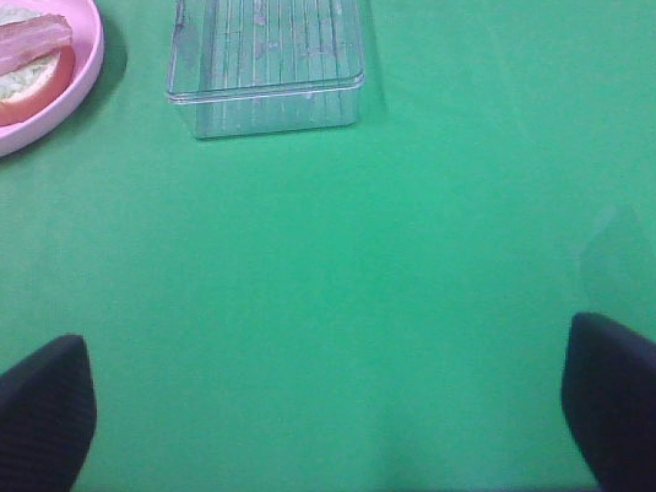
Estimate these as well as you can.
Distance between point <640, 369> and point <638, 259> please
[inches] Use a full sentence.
Point <638, 259> lies at a distance from point <640, 369> of about 11.7 inches.

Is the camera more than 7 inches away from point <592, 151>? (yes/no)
Yes.

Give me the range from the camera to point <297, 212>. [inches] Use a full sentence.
In camera coordinates, point <297, 212> has a depth of 15.6 inches.

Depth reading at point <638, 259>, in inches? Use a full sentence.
The distance between the lens and point <638, 259> is 14.3 inches.

